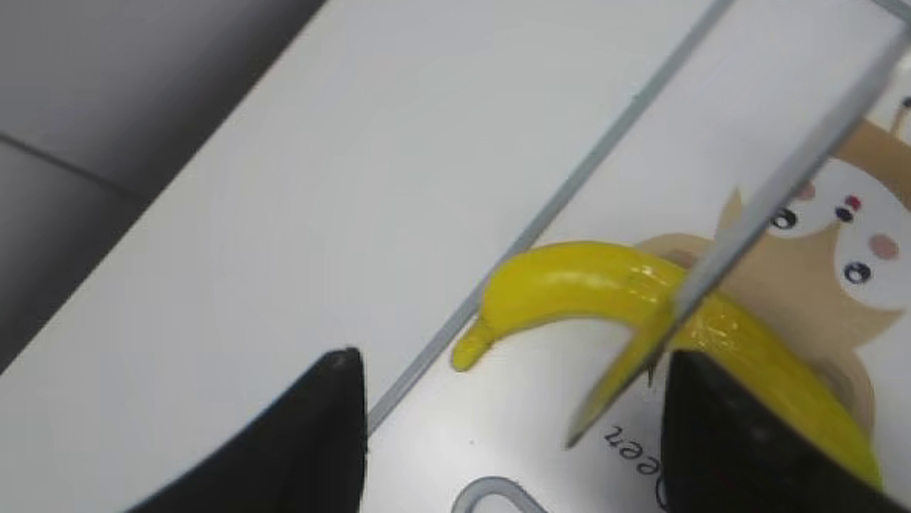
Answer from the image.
L/R of the banana w.r.t. gripper ... right
approach-axis distance from fingertips to the banana (cm) ... 20.3
